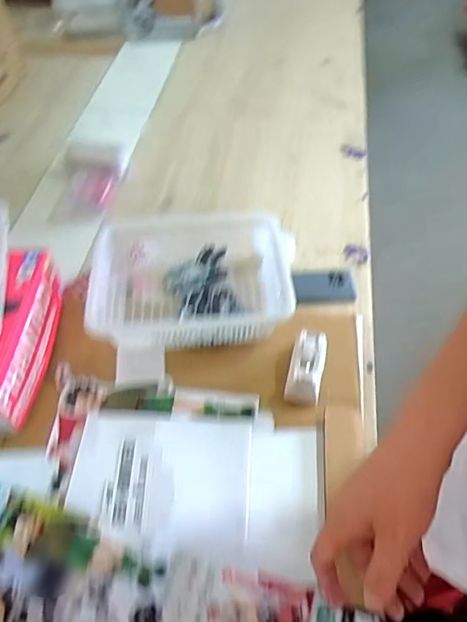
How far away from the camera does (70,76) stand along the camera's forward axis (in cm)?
148.9

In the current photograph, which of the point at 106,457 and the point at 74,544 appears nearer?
the point at 74,544

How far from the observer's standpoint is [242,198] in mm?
1167

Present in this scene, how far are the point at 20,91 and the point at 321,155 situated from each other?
899 mm

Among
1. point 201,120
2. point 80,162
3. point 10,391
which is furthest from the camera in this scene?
point 201,120

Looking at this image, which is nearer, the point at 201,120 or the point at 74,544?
the point at 74,544

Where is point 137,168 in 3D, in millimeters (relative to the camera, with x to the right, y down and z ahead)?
(-238, -353, 1180)

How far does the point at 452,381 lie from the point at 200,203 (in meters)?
0.84

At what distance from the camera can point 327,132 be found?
1254mm

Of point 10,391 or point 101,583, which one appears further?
point 10,391

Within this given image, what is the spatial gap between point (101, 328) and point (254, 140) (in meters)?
0.72

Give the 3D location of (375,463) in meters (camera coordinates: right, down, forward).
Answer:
(0.111, 0.120, 0.374)

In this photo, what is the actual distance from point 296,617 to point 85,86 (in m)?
1.54

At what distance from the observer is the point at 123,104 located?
155.5 cm

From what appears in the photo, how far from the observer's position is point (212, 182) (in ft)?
3.84

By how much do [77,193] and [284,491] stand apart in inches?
31.87

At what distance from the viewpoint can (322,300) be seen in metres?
0.93

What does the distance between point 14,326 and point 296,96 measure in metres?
0.99

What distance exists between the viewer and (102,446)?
2.492 ft

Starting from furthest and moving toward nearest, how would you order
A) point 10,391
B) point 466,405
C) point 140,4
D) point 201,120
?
point 140,4 → point 201,120 → point 10,391 → point 466,405

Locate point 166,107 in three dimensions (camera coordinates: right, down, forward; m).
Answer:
(-0.213, -0.650, 1.519)

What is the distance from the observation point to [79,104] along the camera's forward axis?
1.50m

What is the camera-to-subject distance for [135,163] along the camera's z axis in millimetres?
1197
